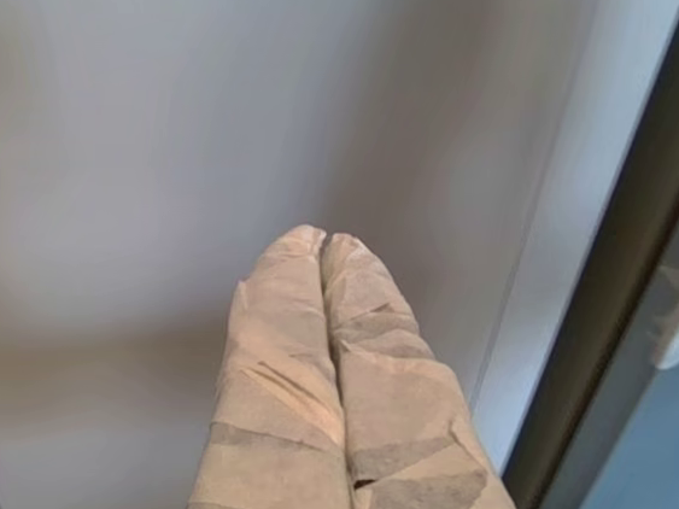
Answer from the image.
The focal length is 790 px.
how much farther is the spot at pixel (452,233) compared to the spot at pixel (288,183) Depth difference is 3.6in.
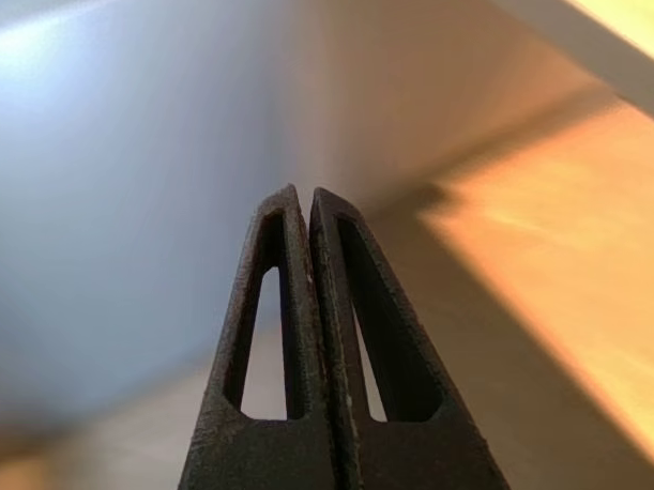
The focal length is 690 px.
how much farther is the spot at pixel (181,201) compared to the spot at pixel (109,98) Depth difference is 7.1in.
